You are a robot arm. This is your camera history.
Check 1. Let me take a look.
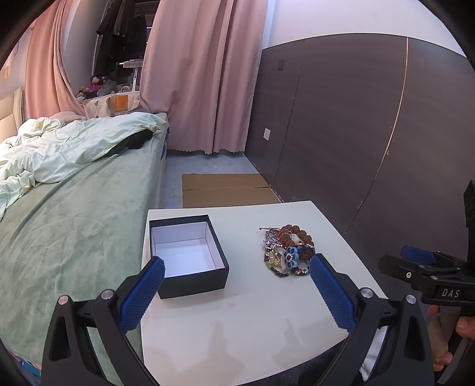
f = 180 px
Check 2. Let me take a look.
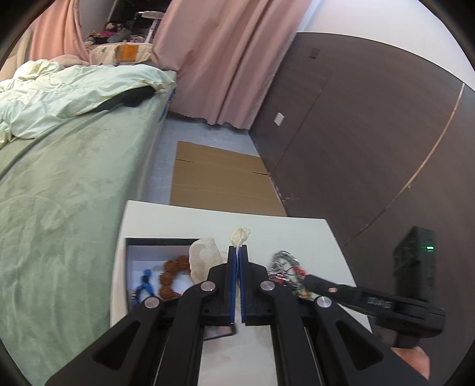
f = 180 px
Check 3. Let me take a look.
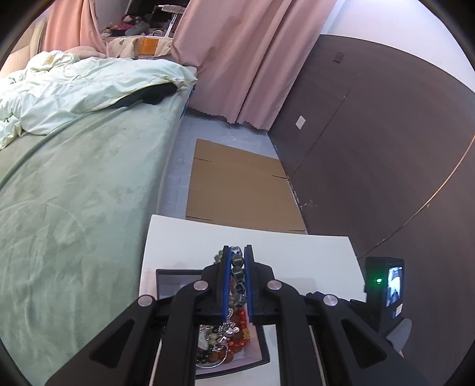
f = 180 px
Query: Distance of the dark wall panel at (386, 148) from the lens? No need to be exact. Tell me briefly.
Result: Roughly 59 cm.
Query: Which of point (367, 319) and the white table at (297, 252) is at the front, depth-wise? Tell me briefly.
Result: Point (367, 319) is in front.
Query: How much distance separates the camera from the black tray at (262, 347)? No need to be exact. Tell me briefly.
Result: Depth: 15 cm.
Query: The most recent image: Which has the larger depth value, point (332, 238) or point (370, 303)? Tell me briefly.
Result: point (332, 238)
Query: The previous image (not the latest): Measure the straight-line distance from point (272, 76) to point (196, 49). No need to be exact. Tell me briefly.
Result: Roughly 69 cm in a straight line.
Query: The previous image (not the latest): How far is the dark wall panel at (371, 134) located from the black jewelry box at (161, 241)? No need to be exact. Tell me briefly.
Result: About 87 cm, straight-line.
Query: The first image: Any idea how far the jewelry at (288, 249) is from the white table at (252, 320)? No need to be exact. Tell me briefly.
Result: About 14 cm.
